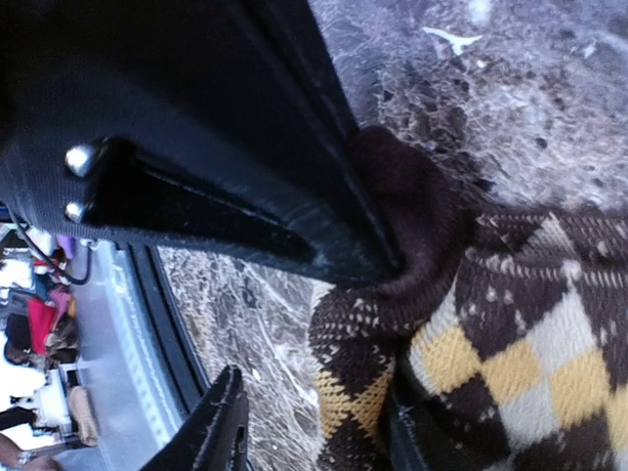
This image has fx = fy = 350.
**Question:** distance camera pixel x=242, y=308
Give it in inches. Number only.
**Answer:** 5.7

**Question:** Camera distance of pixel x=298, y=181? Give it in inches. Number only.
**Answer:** 1.9

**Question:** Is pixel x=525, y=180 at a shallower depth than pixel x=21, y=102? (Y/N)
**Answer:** N.

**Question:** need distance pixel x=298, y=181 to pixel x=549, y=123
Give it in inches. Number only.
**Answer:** 2.4

